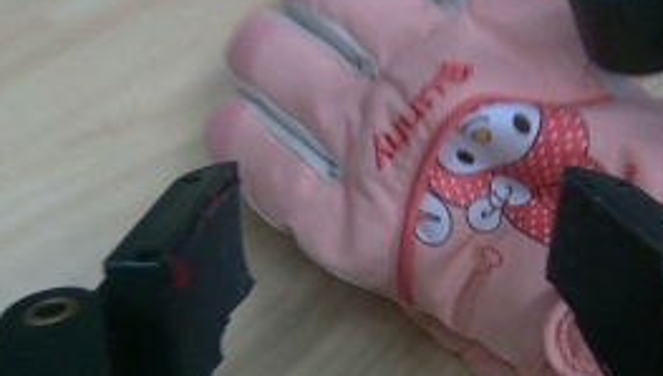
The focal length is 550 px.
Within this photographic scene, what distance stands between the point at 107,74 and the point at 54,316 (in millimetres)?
167

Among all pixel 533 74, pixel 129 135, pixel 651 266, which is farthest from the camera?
pixel 129 135

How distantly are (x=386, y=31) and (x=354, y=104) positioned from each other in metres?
0.022

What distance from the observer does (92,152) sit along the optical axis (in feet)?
0.651

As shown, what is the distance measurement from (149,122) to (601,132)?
0.153 metres

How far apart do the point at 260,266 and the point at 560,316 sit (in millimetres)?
100

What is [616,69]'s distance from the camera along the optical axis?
0.372 feet

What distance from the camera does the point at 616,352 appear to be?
76 millimetres

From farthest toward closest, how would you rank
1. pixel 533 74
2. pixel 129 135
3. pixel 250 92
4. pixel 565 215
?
pixel 129 135 → pixel 250 92 → pixel 533 74 → pixel 565 215

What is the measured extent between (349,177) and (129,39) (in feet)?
0.412

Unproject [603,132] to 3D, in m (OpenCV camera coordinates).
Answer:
(0.066, -0.013, 0.130)

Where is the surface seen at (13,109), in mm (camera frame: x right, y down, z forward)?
(-116, -29, 202)

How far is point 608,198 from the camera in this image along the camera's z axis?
80 millimetres

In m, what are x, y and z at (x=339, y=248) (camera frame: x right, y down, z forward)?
(0.002, 0.016, 0.148)

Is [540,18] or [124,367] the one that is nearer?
[124,367]

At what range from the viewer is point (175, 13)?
0.750ft

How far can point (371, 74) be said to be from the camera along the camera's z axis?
15.3 cm

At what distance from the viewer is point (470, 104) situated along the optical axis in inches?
5.38

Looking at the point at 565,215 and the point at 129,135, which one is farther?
the point at 129,135

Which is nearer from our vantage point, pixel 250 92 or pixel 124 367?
pixel 124 367

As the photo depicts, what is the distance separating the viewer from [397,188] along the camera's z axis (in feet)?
0.465

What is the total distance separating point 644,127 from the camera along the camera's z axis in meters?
0.130

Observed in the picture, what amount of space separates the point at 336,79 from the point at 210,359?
0.094 meters
